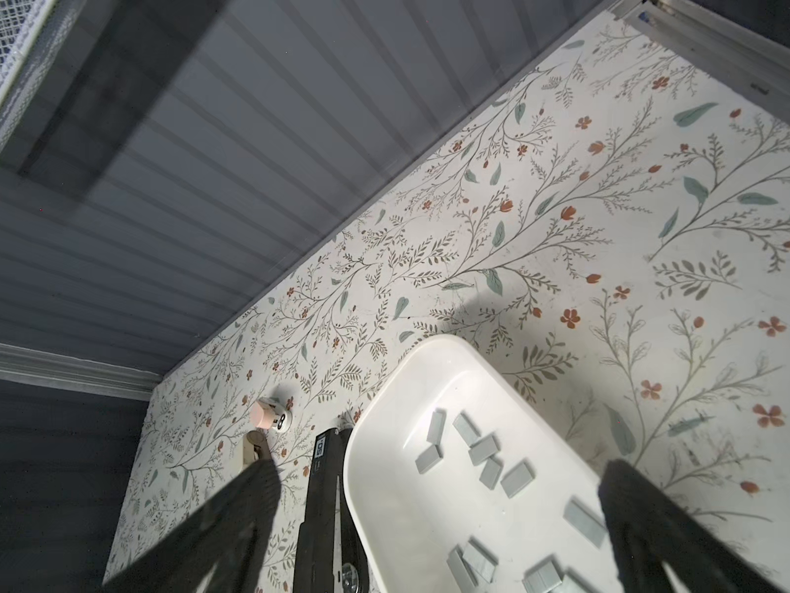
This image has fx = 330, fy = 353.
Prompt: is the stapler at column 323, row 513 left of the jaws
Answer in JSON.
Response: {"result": true}

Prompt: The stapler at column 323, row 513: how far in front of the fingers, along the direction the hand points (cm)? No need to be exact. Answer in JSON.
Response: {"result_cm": 13}

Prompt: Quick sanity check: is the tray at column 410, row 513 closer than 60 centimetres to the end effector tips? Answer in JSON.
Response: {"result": true}

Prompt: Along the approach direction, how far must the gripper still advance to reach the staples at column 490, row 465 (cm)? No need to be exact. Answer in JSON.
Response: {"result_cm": 13}

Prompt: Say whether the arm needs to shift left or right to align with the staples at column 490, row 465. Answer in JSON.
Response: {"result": "right"}

